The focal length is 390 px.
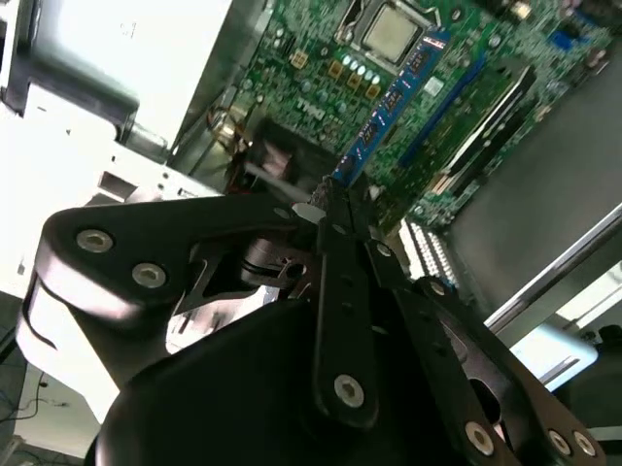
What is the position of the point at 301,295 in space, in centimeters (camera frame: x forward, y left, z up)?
(10.4, 0.2, -1.8)

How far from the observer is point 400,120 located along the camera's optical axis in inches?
13.56

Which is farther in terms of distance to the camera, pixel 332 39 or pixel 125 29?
pixel 332 39

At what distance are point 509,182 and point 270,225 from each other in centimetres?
30.4

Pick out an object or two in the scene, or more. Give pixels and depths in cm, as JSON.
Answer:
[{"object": "ram stick", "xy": [388, 102], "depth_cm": 16.9}]

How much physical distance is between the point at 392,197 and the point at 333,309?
0.273 m

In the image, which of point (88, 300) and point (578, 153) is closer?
point (88, 300)

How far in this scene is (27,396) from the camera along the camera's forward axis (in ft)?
5.877

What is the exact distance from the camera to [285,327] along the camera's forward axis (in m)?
0.083

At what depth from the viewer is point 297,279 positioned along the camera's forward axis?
0.380 ft

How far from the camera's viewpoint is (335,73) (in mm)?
319

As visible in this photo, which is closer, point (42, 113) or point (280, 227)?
point (280, 227)

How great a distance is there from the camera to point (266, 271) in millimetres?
113

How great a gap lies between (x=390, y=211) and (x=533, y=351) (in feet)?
1.031

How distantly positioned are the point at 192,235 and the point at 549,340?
523mm

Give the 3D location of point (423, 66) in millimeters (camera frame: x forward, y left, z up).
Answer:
(163, -48, 70)

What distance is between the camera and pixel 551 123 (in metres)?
0.327

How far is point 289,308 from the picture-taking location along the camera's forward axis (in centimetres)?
8.9
